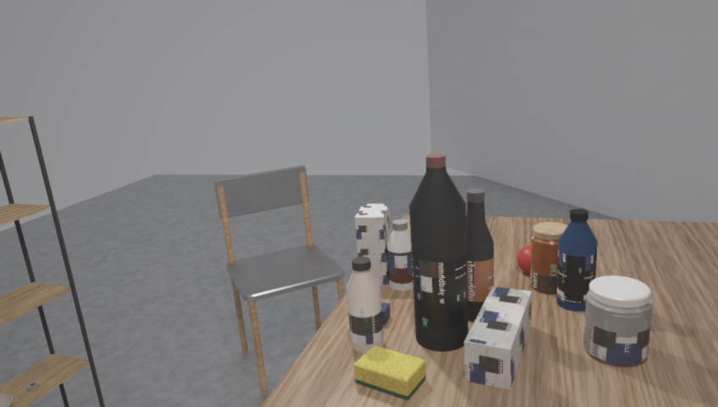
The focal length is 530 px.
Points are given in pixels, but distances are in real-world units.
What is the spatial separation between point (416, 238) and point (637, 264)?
57.8cm

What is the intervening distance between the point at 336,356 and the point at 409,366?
0.484ft

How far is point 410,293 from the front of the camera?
1056mm

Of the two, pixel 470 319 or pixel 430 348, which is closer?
pixel 430 348

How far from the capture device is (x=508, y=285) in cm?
105.9

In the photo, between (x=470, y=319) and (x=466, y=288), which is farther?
(x=470, y=319)

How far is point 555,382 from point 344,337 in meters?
0.347

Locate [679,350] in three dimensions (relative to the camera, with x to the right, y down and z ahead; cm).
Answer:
(48.7, 22.3, 80.5)

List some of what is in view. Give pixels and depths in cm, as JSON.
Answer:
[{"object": "box", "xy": [498, 337], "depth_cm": 75.6}, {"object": "bottle", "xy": [400, 257], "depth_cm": 105.1}, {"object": "jar", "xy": [545, 256], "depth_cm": 98.8}]

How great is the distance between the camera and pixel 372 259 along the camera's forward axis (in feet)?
3.563

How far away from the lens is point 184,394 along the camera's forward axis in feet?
7.418

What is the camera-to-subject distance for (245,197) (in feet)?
7.844

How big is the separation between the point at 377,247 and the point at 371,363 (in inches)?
13.12

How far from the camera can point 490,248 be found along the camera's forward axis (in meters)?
0.897

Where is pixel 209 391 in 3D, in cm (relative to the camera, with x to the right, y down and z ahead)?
(-64.0, 80.3, 227.0)

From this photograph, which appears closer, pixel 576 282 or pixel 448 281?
pixel 448 281

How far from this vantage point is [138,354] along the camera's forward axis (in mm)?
2607

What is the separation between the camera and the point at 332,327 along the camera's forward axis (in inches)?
37.42
